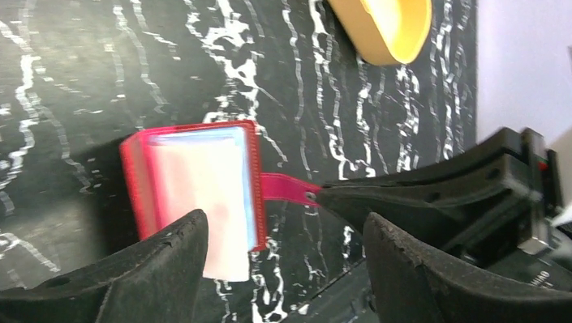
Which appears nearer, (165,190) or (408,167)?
(165,190)

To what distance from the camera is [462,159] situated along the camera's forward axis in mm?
196

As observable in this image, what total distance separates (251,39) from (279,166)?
11.2cm

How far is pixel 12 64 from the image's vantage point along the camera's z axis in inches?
7.42

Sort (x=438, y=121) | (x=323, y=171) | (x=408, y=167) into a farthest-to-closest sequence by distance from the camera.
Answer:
(x=438, y=121)
(x=408, y=167)
(x=323, y=171)

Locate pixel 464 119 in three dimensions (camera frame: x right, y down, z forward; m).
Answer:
(0.305, -0.072, 0.595)

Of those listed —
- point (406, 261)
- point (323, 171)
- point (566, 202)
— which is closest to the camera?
point (406, 261)

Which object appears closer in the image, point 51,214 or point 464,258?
point 464,258

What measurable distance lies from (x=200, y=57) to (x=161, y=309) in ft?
0.681

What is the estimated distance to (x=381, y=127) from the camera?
429mm

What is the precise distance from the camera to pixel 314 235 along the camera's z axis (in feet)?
1.202

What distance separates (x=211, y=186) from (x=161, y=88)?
0.279ft

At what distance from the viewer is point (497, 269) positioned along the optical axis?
167 millimetres

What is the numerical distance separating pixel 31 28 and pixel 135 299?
0.187 meters

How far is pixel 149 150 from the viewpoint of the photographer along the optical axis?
19.3cm

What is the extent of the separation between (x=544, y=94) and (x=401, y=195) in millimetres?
536

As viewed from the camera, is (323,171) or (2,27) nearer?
(2,27)

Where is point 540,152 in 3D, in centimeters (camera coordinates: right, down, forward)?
(13.1, -0.5, 17.6)

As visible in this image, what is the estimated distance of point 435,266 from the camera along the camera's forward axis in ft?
0.270

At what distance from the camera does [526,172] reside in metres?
0.161

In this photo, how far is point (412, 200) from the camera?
19.4 cm

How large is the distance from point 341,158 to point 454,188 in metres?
0.206

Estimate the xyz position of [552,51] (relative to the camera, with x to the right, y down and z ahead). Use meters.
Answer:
(0.424, -0.175, 0.553)
